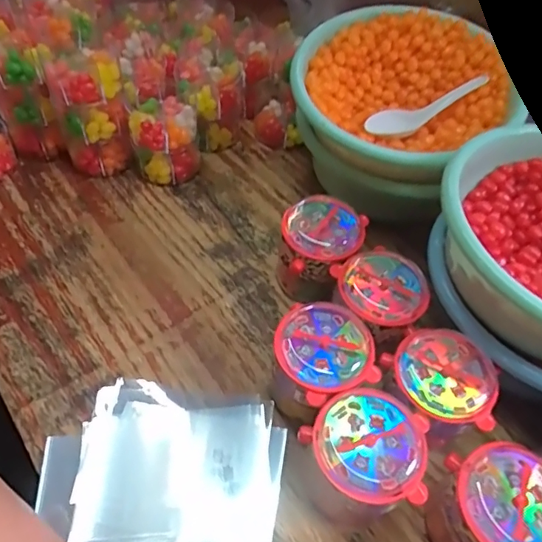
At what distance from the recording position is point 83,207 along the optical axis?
467 millimetres

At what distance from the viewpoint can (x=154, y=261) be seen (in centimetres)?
43.5

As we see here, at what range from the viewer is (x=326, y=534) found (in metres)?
0.312

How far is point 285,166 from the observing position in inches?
20.06

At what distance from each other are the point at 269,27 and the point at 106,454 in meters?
0.507

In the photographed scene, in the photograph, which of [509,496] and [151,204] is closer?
[509,496]

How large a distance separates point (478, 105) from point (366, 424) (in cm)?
27.6

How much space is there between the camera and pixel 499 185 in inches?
14.54

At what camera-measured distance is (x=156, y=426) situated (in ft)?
1.132

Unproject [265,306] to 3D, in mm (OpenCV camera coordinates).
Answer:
(-5, 30, 412)

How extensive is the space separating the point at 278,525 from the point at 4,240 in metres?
0.332

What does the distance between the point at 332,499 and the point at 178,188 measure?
1.027 ft

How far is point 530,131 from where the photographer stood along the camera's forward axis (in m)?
0.362

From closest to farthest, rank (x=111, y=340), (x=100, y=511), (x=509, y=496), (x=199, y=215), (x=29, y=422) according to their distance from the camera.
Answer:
(x=509, y=496), (x=100, y=511), (x=29, y=422), (x=111, y=340), (x=199, y=215)

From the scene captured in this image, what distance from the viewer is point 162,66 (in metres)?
0.489

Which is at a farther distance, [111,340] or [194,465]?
[111,340]

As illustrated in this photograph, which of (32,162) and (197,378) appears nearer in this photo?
(197,378)

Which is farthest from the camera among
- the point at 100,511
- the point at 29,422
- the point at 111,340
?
the point at 111,340

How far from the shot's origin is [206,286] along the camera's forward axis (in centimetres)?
41.9

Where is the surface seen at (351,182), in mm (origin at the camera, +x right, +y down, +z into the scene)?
(78, -87, 476)

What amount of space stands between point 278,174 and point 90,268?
0.205 metres

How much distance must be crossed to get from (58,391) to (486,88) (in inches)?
16.22

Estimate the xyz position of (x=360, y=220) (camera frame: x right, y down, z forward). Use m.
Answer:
(0.070, -0.040, 0.383)
